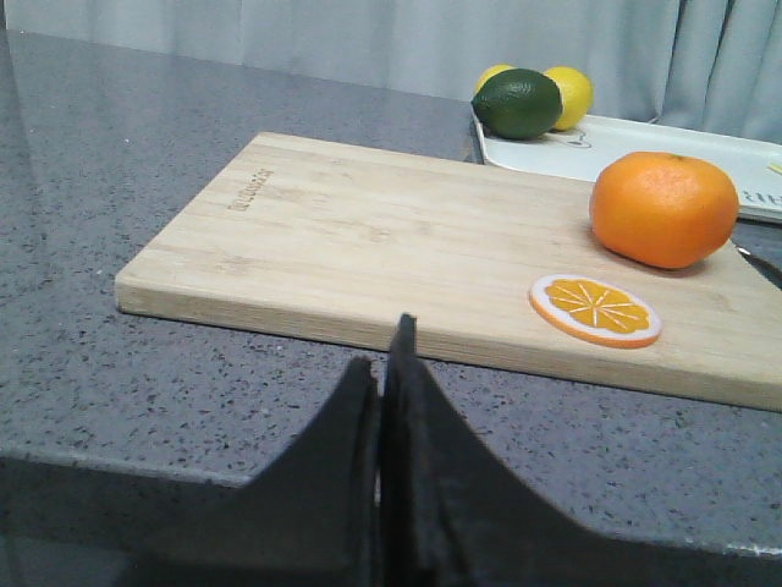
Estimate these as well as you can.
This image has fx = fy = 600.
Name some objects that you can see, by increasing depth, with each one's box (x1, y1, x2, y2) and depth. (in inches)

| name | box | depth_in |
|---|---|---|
| orange slice | [529, 274, 661, 349] | 10.7 |
| wooden cutting board | [116, 133, 782, 411] | 12.0 |
| orange fruit | [590, 152, 739, 269] | 12.3 |
| green avocado | [472, 68, 562, 139] | 22.3 |
| white cutting board | [473, 115, 782, 224] | 23.5 |
| yellow lemon | [544, 66, 594, 131] | 24.8 |

